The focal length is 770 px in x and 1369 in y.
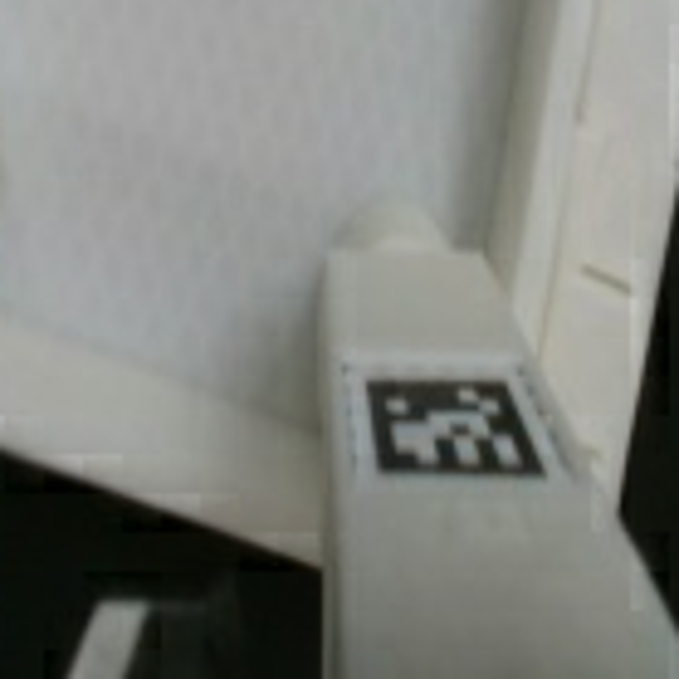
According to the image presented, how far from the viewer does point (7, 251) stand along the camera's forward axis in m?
0.176

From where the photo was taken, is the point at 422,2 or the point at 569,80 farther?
the point at 422,2

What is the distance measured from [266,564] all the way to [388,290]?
0.083m

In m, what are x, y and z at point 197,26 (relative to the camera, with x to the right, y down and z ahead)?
(-0.031, -0.038, 0.169)

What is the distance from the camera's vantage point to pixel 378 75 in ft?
0.561

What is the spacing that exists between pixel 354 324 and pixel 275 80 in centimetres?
7.1

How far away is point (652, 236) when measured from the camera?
15.1 cm

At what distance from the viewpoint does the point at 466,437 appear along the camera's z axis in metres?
0.088

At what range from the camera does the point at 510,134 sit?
6.60 inches

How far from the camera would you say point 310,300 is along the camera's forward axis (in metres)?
0.179

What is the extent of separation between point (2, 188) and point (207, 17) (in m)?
0.049

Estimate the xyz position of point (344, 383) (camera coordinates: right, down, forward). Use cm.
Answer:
(0.1, 0.3, 9.7)

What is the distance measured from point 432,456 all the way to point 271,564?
0.110 meters

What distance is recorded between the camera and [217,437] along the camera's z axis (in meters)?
0.171

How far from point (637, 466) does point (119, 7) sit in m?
0.136

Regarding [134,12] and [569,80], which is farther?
[134,12]

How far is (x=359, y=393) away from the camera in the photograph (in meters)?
0.095

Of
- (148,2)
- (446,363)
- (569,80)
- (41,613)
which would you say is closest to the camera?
(446,363)

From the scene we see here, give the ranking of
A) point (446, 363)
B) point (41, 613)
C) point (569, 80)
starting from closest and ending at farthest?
point (446, 363), point (569, 80), point (41, 613)

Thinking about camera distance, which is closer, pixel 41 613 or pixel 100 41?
pixel 100 41

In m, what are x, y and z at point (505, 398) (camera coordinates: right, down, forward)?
(0.021, 0.004, 0.095)

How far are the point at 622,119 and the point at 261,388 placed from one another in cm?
8.7

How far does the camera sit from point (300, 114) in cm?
17.2
